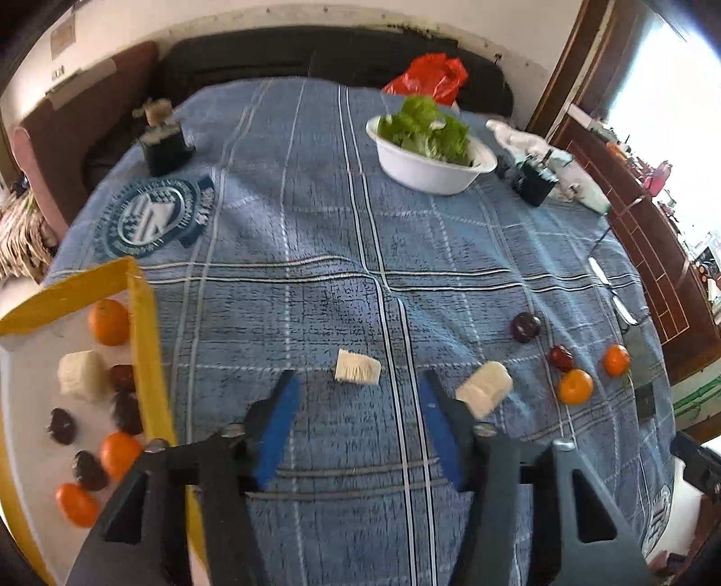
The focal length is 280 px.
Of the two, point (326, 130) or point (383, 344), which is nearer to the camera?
point (383, 344)

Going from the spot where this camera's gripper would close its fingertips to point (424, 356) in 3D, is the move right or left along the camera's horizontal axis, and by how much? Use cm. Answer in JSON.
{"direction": "right", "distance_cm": 4.8}

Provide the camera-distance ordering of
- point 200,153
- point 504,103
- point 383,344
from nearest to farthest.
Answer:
point 383,344 < point 200,153 < point 504,103

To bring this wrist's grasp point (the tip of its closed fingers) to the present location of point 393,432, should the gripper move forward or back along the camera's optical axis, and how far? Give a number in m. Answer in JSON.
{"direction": "forward", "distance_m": 0.038}

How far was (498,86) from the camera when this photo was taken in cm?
97.3

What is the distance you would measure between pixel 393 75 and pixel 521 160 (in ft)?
3.368

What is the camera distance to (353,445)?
161 millimetres

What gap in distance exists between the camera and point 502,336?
219mm

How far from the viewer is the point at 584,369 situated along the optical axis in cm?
20.5

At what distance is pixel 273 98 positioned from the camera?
1.222 ft

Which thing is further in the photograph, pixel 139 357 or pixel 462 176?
pixel 462 176

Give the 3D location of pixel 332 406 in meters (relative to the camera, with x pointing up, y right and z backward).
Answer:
(-0.067, -0.017, -0.172)

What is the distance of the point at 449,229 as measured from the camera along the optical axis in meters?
0.263

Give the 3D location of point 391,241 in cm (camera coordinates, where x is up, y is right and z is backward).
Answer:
(5.6, 2.9, -24.6)

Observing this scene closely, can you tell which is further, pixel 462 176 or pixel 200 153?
pixel 200 153

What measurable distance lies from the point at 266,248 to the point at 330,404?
5.49 inches

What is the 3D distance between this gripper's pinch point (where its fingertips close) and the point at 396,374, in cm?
6.6

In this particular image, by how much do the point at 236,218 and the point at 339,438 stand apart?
20.7cm

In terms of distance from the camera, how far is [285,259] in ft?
0.726

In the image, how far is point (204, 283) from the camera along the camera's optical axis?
19.7 cm

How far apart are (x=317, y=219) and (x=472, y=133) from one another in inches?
14.58

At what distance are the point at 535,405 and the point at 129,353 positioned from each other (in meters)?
0.328

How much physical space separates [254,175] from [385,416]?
26.5 centimetres

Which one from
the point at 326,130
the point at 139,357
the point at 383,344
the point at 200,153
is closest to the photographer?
the point at 139,357

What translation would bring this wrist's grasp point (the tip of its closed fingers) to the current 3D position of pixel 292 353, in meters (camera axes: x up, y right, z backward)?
(0.001, -0.045, -0.053)

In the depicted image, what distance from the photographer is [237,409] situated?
0.159 metres

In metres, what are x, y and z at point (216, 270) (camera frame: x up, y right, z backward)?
(0.027, -0.118, -0.205)
